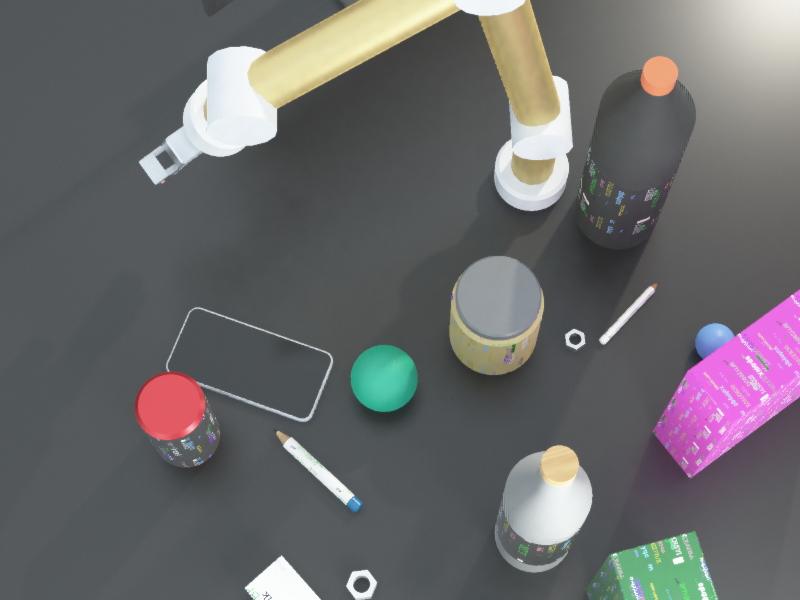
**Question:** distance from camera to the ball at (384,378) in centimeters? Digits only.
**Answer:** 148

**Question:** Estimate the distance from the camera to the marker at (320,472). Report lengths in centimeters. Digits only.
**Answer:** 151

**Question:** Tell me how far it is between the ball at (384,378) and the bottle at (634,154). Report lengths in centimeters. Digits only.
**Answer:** 33

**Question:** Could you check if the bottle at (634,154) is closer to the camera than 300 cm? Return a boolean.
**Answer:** true

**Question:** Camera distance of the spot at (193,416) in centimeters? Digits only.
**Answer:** 142

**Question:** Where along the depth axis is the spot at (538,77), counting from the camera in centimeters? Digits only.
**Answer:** 137

